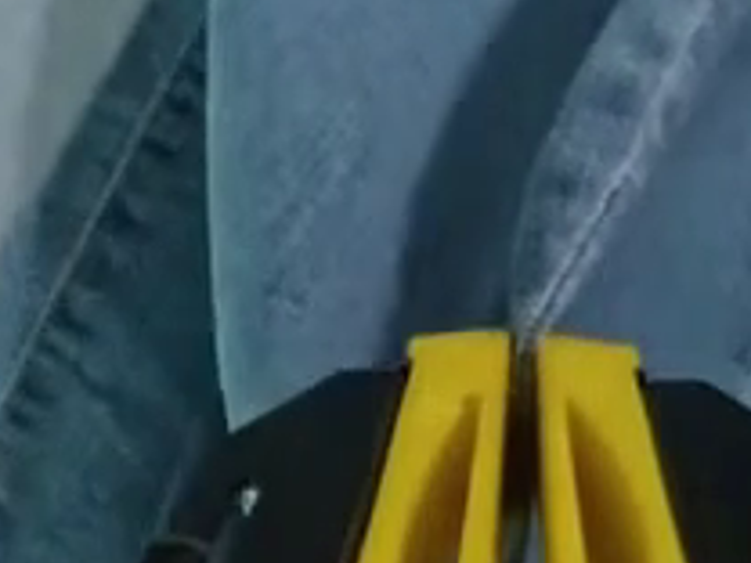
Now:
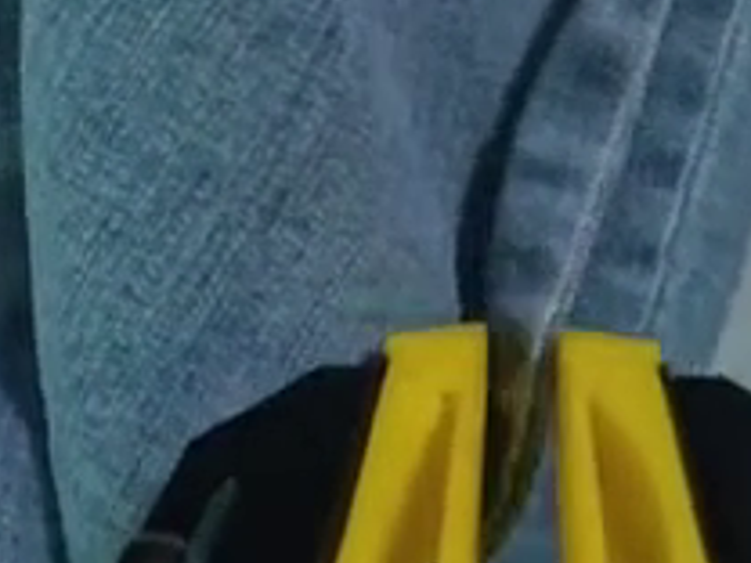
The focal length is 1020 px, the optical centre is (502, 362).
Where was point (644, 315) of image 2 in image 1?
hidden
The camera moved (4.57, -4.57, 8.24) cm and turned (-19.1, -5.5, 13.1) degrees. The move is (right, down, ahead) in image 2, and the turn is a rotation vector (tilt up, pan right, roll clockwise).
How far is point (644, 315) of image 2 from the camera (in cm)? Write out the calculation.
Match in image 1: hidden, so can't triangulate
Depth: about 18.9 cm
